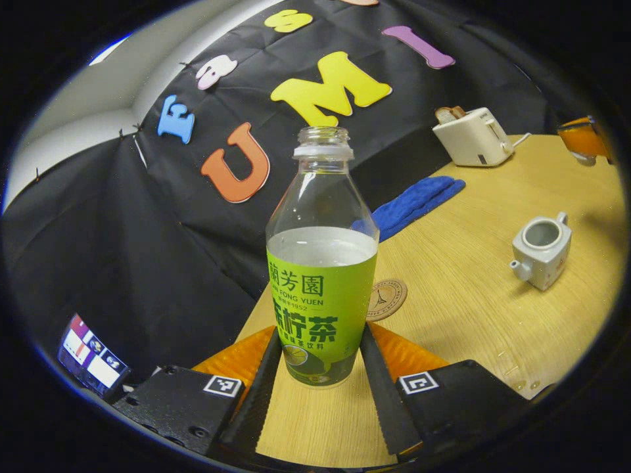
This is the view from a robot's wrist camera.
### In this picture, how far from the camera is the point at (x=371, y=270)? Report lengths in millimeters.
97

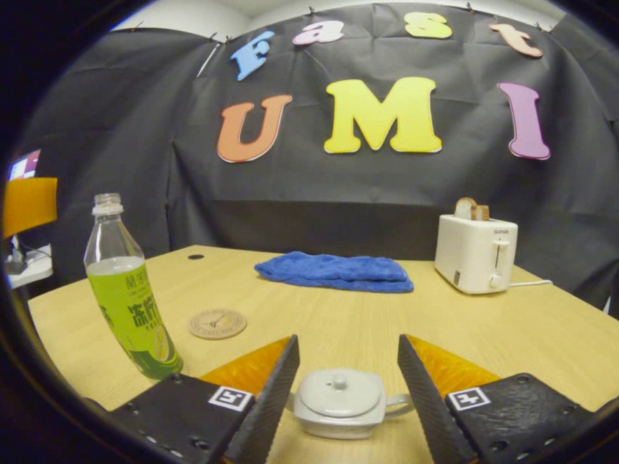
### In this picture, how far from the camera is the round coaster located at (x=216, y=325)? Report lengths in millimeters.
306

